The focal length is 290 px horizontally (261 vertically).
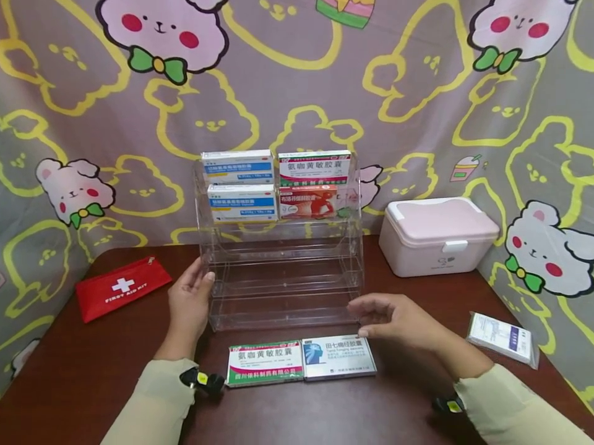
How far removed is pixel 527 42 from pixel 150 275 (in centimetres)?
96.3

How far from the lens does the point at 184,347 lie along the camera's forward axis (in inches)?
18.61

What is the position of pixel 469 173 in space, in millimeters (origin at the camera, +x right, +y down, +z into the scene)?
(432, -136, 745)

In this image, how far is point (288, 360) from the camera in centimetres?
54.3

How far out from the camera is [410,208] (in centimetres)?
70.9

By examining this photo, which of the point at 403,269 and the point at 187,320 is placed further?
the point at 403,269

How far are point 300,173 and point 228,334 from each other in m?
0.391

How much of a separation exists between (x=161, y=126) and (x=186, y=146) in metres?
0.062

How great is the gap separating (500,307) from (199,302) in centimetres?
66.2

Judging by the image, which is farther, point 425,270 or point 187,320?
point 425,270

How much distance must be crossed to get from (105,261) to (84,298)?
18.9cm

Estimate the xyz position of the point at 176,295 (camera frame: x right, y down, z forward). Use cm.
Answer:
(-21.5, 14.4, 51.4)

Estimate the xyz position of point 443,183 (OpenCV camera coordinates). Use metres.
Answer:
(0.377, -0.110, 0.759)

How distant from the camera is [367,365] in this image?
52.9 cm

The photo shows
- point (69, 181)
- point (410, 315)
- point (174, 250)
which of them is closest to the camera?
point (410, 315)

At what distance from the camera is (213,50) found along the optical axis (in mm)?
467

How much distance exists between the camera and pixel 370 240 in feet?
2.828

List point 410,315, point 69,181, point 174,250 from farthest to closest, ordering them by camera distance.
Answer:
point 174,250
point 69,181
point 410,315

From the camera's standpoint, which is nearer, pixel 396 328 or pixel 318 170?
pixel 396 328

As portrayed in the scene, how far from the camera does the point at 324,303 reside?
66.0 cm

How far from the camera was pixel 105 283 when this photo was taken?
2.283 ft

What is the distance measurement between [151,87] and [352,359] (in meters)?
0.658

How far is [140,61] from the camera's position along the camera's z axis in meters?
0.486
